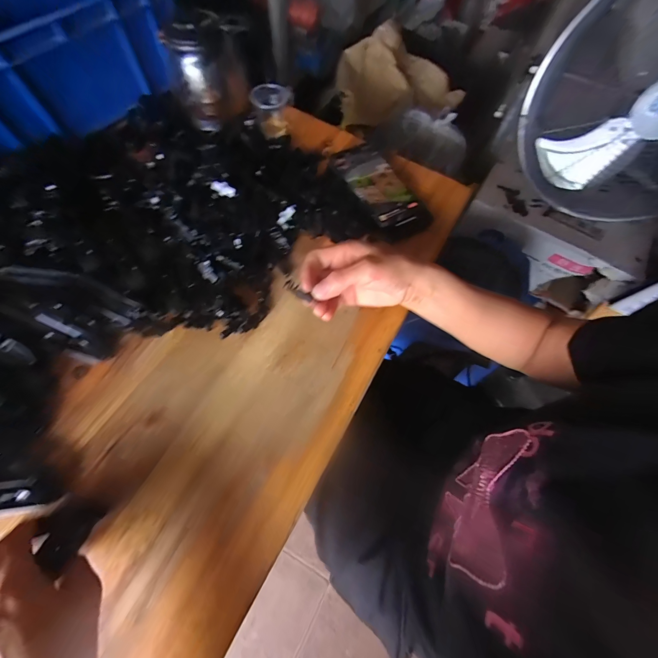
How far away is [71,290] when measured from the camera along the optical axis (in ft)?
1.017

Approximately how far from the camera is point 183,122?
1.500 feet

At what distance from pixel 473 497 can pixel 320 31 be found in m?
1.286

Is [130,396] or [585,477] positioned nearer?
[585,477]

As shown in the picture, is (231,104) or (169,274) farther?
(231,104)

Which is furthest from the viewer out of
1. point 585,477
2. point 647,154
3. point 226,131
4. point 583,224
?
point 583,224

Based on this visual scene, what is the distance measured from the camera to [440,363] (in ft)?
2.662

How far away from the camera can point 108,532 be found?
257 millimetres

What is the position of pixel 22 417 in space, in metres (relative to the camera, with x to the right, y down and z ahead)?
(-0.287, 0.083, 0.276)

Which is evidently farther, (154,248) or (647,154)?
(647,154)

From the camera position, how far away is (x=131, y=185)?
36.9 centimetres

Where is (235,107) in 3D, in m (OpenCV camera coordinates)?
(-0.143, -0.339, 0.453)

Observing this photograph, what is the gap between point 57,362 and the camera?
30.7 cm

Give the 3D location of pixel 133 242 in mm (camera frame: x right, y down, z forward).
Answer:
(-228, -101, 344)

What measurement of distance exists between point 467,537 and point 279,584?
0.906 m

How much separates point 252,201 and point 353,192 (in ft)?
0.454

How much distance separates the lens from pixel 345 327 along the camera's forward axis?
34.6 centimetres

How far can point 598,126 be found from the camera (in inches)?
24.05

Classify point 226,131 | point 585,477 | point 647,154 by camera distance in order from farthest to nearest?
point 647,154 → point 226,131 → point 585,477

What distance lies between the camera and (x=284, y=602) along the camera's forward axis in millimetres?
862

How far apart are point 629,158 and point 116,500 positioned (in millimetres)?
992

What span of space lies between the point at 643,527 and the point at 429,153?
812 mm

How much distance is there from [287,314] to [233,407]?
11.7 cm
